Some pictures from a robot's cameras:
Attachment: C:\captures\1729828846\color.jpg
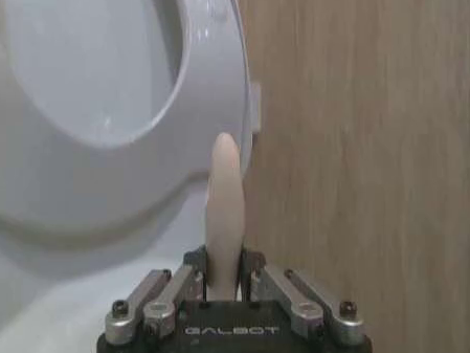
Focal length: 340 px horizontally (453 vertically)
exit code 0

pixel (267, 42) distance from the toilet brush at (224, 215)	26 inches
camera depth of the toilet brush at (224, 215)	7 inches
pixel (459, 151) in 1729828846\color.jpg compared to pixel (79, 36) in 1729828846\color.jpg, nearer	pixel (79, 36) in 1729828846\color.jpg
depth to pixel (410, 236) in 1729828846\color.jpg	25 inches
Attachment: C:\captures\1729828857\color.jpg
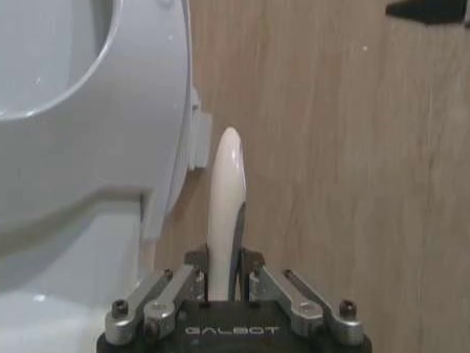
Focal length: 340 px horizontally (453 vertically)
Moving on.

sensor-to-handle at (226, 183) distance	7 inches
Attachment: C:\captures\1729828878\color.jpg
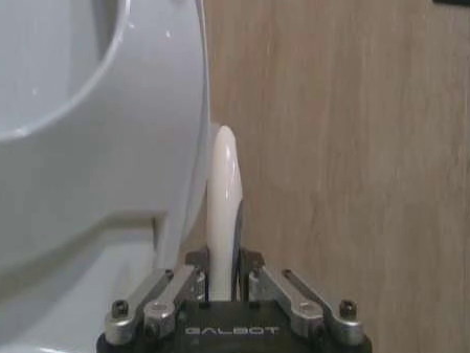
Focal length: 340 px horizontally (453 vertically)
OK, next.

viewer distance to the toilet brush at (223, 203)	8 inches
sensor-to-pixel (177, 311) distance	5 inches
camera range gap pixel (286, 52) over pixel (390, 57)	4 inches
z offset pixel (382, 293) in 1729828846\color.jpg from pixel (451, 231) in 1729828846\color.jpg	4 inches
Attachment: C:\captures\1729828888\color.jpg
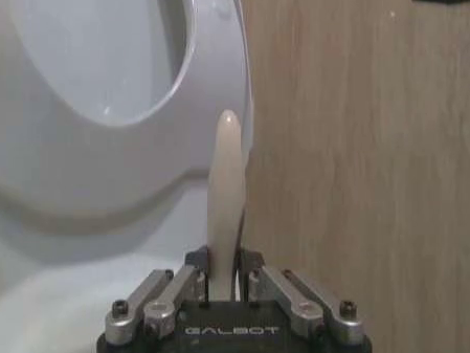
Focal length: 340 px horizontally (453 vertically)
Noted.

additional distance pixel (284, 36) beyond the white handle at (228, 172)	22 inches
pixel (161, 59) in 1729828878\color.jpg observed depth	11 inches
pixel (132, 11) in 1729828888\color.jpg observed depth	16 inches
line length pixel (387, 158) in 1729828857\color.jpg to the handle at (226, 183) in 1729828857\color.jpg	17 inches
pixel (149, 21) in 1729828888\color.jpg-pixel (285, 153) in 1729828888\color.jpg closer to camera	pixel (149, 21) in 1729828888\color.jpg
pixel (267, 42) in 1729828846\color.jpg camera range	31 inches
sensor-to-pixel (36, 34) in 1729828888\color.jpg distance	13 inches
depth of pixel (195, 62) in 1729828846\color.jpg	15 inches
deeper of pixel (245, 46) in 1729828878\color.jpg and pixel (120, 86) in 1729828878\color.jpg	pixel (245, 46) in 1729828878\color.jpg
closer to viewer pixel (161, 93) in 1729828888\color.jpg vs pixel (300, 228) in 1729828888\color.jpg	pixel (161, 93) in 1729828888\color.jpg
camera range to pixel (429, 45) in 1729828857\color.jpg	20 inches
